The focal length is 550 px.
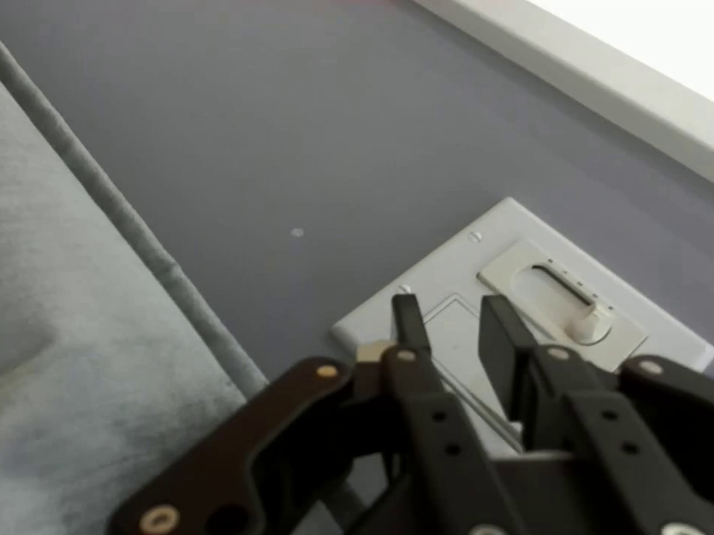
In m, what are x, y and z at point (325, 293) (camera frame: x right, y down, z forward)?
(-0.014, 0.011, 0.237)

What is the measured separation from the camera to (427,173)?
0.28m

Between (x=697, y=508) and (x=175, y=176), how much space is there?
256 millimetres

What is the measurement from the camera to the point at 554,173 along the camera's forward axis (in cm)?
27.9

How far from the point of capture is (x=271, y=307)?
232 millimetres

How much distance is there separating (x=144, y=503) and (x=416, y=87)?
0.928 feet

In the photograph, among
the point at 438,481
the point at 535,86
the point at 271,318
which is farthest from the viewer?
the point at 535,86

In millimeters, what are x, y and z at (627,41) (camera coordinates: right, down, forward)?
(177, -148, 360)

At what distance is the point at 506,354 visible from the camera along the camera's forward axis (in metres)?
0.14

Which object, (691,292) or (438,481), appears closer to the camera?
(438,481)

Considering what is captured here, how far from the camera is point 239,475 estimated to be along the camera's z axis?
89mm

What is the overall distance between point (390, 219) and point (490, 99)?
0.11m

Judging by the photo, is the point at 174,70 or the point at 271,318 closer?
the point at 271,318

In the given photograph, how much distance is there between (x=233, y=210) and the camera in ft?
0.86

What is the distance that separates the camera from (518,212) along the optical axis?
260mm

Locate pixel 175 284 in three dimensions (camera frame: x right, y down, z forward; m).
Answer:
(-0.077, 0.007, 0.232)

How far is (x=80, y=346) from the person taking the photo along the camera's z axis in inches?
5.34

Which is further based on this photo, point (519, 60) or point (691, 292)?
point (519, 60)

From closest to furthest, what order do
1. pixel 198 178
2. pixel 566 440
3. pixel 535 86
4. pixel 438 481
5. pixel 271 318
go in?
1. pixel 438 481
2. pixel 566 440
3. pixel 271 318
4. pixel 198 178
5. pixel 535 86

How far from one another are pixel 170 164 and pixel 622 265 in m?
0.22

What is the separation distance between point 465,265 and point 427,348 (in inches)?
4.47

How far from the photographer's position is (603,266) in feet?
0.81

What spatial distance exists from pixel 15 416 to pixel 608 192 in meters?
0.26
